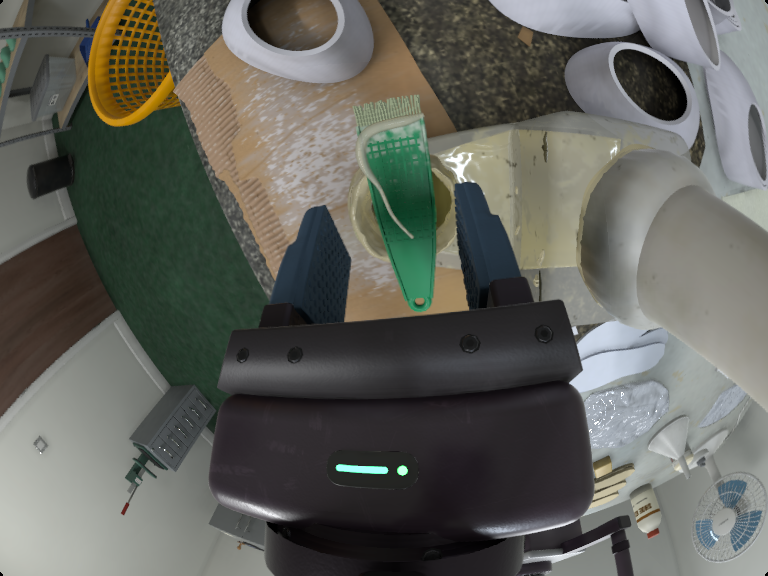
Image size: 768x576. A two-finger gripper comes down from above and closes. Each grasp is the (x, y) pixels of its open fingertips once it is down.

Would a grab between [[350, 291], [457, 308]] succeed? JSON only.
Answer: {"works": false, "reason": "slips"}

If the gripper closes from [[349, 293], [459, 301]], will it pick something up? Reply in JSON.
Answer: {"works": false, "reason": "off_balance"}

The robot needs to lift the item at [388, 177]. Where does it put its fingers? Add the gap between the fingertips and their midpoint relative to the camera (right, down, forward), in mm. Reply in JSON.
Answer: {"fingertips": [[369, 217], [452, 208]], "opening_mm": 58, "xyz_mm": [18, -51, 191]}

